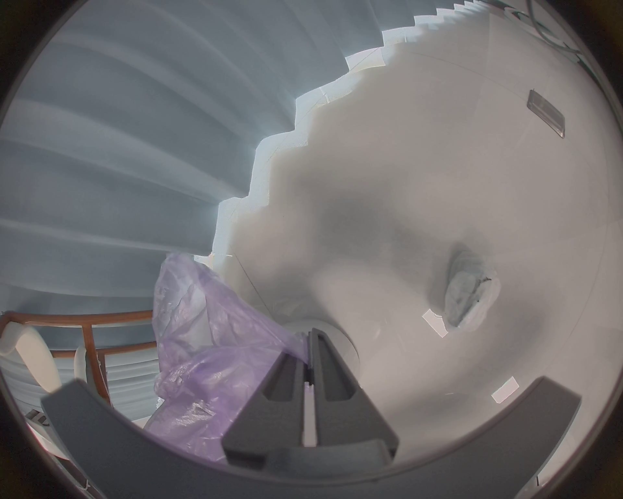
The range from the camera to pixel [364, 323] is 26 centimeters.
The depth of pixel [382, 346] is 24 centimeters.
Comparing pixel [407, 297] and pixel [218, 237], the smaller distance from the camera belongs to pixel [407, 297].
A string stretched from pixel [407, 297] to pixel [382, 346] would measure 9 centimeters.
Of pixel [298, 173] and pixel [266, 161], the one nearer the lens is pixel [298, 173].
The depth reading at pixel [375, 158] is 28 centimeters.
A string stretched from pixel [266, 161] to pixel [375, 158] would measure 29 centimeters.
